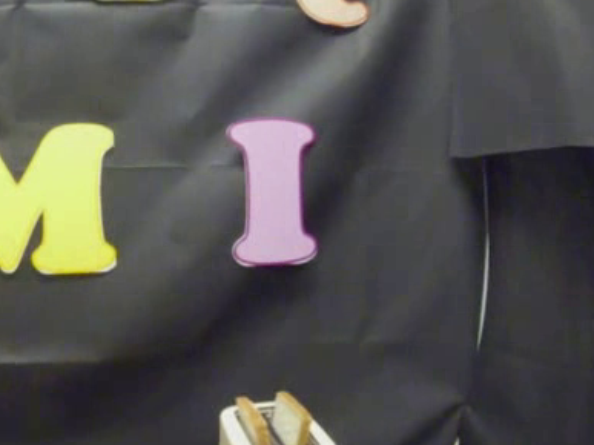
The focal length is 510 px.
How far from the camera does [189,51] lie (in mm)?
892

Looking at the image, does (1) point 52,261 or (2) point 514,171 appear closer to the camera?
(1) point 52,261

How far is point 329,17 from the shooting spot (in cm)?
101.1

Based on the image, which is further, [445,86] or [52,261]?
[445,86]

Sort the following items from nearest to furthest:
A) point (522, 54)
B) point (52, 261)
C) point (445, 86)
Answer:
point (52, 261) → point (522, 54) → point (445, 86)

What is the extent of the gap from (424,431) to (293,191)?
63.0 centimetres

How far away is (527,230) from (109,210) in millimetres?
799

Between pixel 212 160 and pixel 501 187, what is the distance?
605 millimetres

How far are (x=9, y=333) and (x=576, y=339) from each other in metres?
1.009

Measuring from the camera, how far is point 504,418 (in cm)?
88.3

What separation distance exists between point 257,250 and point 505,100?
0.645 metres

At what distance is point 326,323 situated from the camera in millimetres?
916

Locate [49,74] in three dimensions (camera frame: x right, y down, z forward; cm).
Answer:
(-42.2, -33.0, 78.9)

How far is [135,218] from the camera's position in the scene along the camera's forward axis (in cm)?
82.2

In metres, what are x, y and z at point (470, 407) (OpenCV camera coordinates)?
(0.408, 0.430, 0.980)

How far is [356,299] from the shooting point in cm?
94.1

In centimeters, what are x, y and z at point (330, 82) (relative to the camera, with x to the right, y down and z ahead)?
(8.1, -32.2, 96.5)

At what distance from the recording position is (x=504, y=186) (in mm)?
994

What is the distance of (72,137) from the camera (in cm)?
80.2

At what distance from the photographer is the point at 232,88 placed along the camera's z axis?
91.2cm

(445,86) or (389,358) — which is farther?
(445,86)

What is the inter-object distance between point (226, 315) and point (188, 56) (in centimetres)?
56.1

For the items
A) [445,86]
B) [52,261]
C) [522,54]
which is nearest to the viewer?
[52,261]
